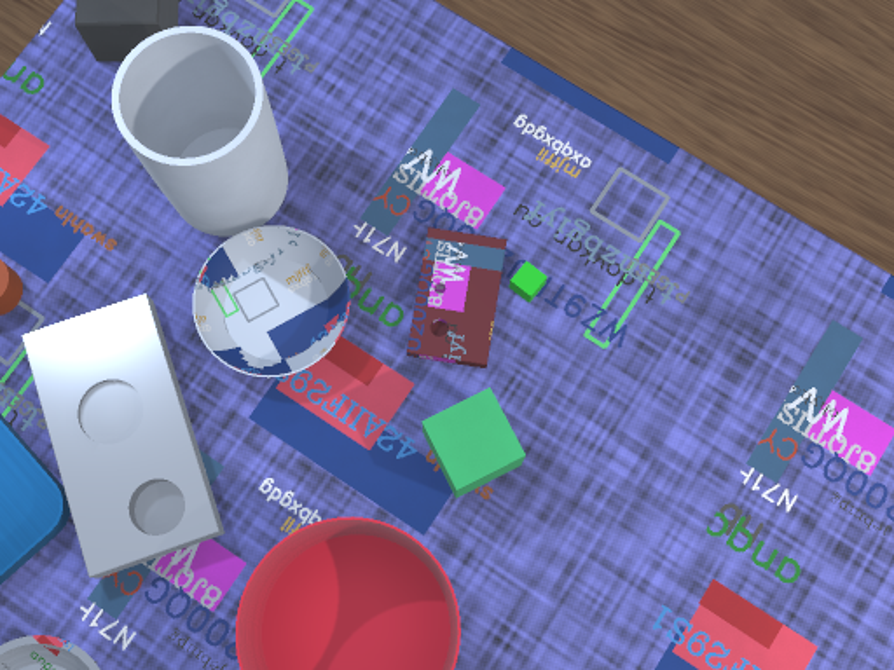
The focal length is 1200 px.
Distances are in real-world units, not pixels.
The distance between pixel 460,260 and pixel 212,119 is 18.4 centimetres.
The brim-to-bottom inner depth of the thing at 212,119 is 12.5 centimetres.
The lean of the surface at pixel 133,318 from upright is 90 degrees.
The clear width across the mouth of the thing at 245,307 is 9.4 centimetres.
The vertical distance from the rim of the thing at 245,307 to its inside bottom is 2.1 centimetres.
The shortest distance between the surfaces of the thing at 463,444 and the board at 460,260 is 2.1 centimetres.
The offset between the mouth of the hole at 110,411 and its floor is 0.4 centimetres.
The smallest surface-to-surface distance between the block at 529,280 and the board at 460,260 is 0.6 centimetres.
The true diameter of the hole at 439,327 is 1.1 centimetres.
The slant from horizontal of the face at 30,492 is 0 degrees.
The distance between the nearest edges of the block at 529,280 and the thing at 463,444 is 6.9 centimetres.
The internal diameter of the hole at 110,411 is 4.0 centimetres.
